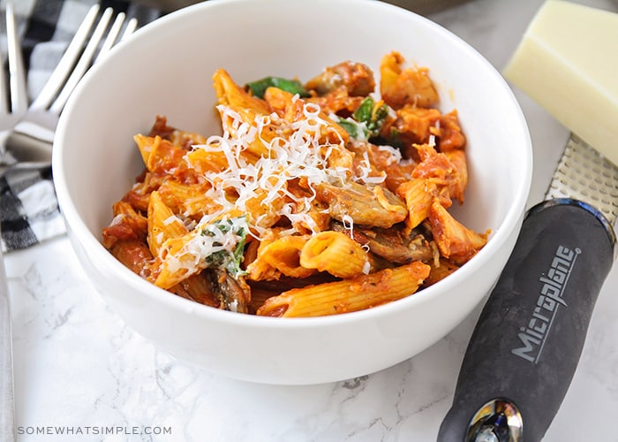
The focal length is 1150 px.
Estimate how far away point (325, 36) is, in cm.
40.1
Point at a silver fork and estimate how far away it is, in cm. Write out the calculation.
Location: (65, 82)
Opposite edges: (16, 156), (113, 11)
Span in pixels = √((113 − 16)² + (156 − 11)²) = 174 px
Physical span ≈ 6.5 cm
Distance = focal length × physical span / span in pixels = 1150 × 6.5 / 174 = 43.0 cm
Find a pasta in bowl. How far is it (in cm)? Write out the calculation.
Location: (301, 195)
Opposite edges: (102, 232), (465, 163)
Span in pixels = √((465 − 102)² + (232 − 163)²) = 369 px
Physical span ≈ 11.0 cm
Distance = focal length × physical span / span in pixels = 1150 × 11.0 / 369 = 34.3 cm
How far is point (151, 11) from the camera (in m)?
0.468
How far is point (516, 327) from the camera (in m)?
0.332
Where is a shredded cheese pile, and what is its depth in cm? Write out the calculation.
Location: (278, 165)
Opposite edges: (206, 174), (393, 149)
Span in pixels = √((393 − 206)² + (174 − 149)²) = 189 px
Physical span ≈ 5.7 cm
Distance = focal length × physical span / span in pixels = 1150 × 5.7 / 189 = 34.7 cm
